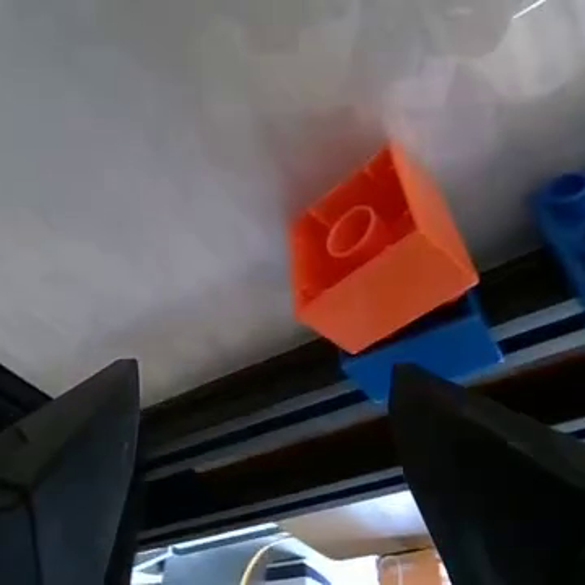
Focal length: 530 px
For the orange block at pixel (381, 259), the width is 40 millimetres.
